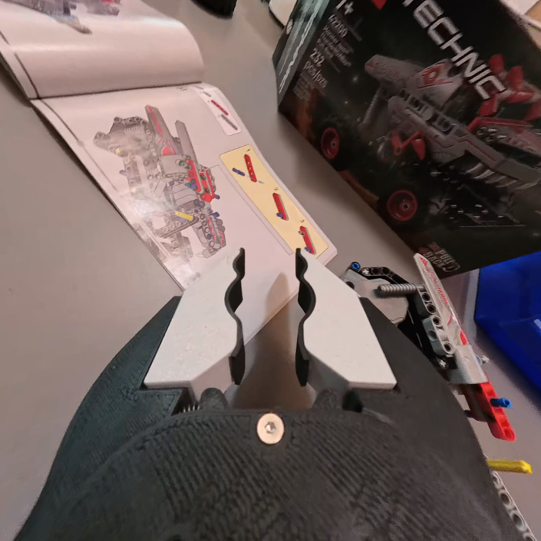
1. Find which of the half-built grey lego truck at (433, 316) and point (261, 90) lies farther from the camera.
Point (261, 90).
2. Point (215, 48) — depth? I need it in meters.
0.230 meters.
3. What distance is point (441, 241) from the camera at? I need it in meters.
0.233 meters.
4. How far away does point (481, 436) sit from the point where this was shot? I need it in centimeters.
20.4 centimeters.
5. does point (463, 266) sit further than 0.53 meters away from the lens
No.
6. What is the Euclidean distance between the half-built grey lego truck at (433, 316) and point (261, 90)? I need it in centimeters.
26.4 centimeters.
